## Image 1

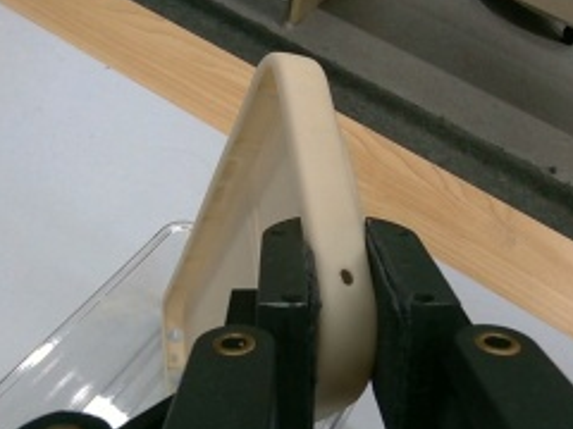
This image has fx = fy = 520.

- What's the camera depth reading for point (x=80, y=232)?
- 0.9 feet
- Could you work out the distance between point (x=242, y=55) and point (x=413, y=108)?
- 1.6 feet
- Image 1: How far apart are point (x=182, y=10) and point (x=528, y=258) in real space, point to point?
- 4.6 feet
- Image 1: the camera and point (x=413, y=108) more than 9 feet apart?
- no
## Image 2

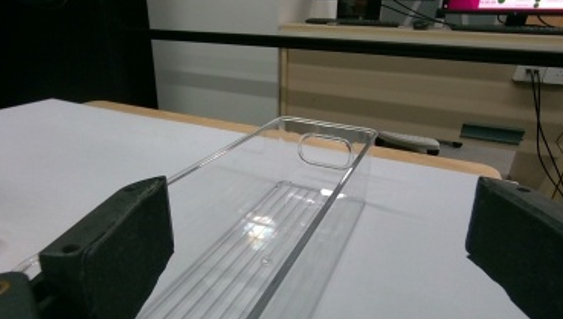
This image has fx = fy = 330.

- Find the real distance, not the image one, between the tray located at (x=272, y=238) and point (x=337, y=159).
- 0.3 feet
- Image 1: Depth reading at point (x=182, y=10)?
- 5.0 feet
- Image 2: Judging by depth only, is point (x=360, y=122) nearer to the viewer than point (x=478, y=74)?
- no
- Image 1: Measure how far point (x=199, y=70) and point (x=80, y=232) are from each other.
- 0.6 feet
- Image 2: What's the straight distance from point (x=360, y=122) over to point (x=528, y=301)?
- 4.8 feet
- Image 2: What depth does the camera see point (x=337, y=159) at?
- 1.0 feet
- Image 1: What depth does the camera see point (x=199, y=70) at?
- 1.4 feet
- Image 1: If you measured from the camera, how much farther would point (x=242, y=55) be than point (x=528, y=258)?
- 3.6 feet
